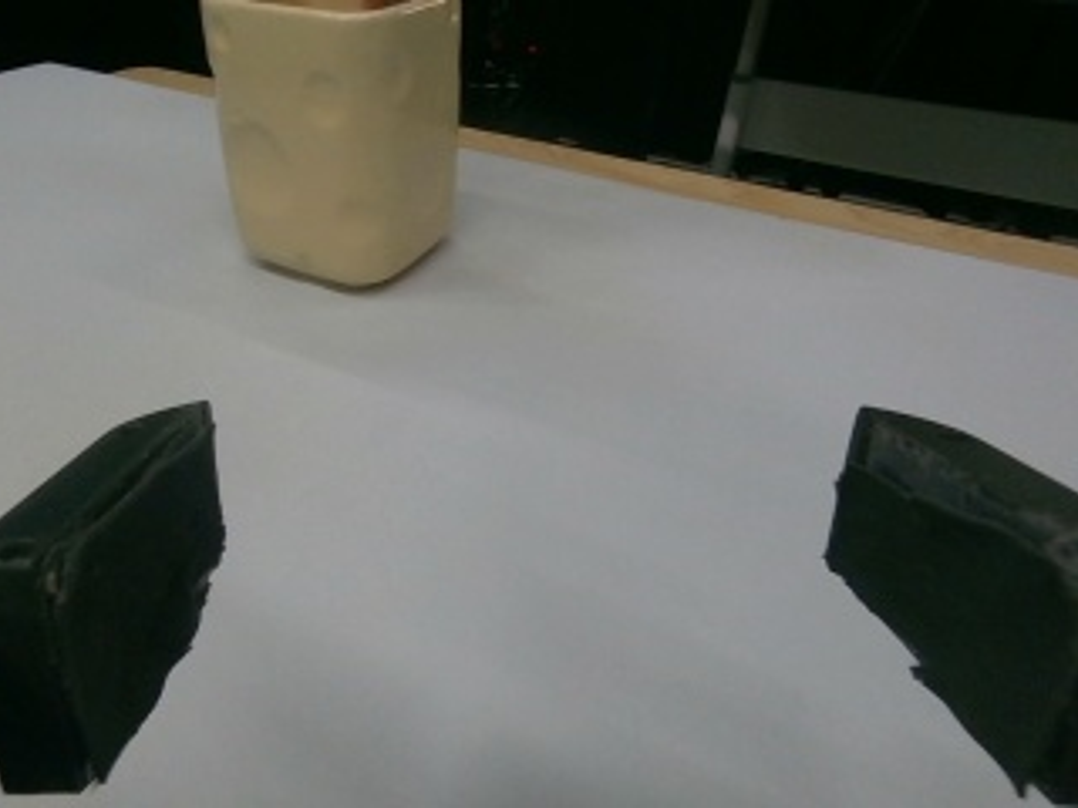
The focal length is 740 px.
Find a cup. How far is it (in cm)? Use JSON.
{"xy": [338, 143], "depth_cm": 27.3}
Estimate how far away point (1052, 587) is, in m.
0.062
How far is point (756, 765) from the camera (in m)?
0.159
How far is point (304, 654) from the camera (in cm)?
17.9
